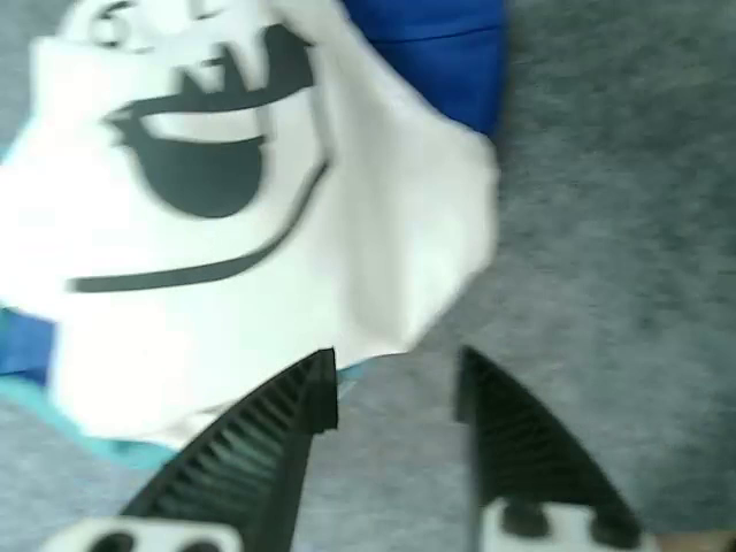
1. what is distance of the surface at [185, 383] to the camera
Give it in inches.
The surface at [185, 383] has a depth from the camera of 6 in.
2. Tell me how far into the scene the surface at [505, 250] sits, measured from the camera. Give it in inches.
The range from the camera to the surface at [505, 250] is 9 in.
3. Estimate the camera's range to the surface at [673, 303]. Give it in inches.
The distance from the camera to the surface at [673, 303] comes out to 9 in.
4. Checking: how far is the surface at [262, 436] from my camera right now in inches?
The scene depth at the surface at [262, 436] is 4 in.
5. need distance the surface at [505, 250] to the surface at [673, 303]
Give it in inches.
Between the surface at [505, 250] and the surface at [673, 303], the distance is 3 in.
